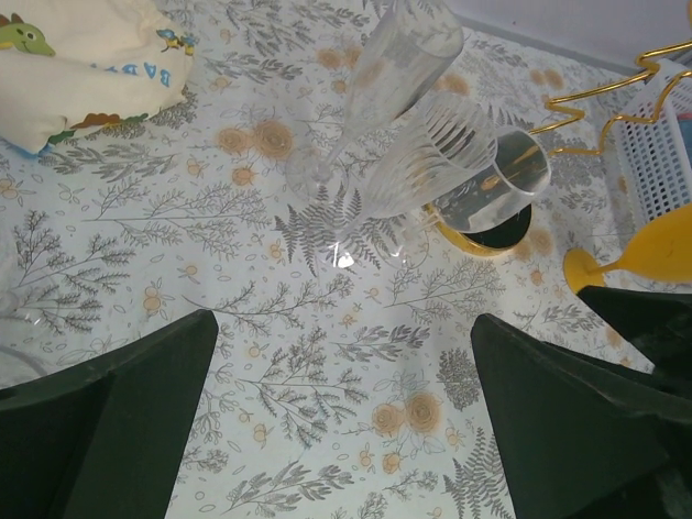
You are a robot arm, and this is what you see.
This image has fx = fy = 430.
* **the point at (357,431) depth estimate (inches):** 15
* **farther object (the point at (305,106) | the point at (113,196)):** point at (305,106)
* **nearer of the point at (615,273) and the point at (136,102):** point at (136,102)
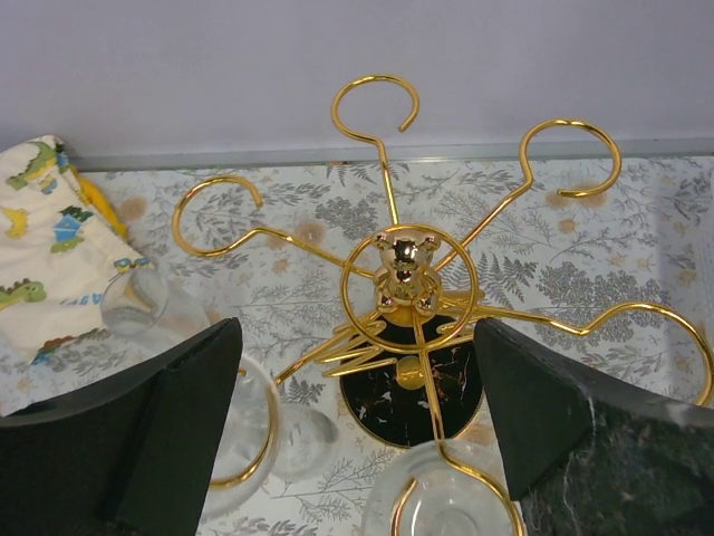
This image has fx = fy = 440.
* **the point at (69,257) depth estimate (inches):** 21
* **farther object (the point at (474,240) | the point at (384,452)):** point at (474,240)
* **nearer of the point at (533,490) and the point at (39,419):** point at (39,419)
